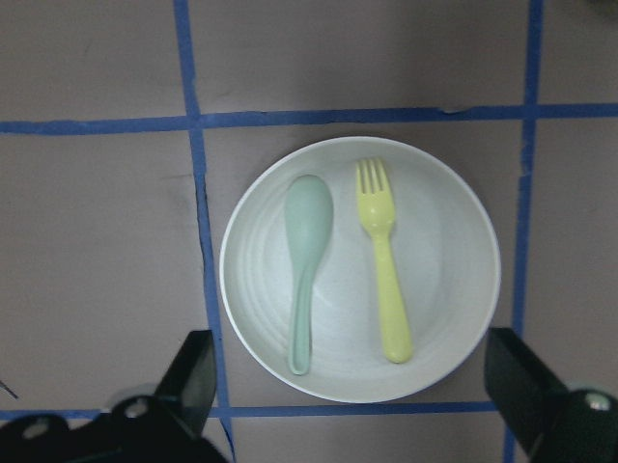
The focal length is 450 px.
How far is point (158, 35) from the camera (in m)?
0.302
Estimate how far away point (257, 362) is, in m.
0.370
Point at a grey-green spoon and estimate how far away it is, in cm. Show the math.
Pixel: (307, 200)
Edges: (309, 176), (309, 367)
Size in the image = 367 − 176 = 191 px
Physical size ≈ 15.0 cm
Depth = focal length × physical size / size in the image = 450 × 15.0 / 191 = 35.3 cm
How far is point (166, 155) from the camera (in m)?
0.323
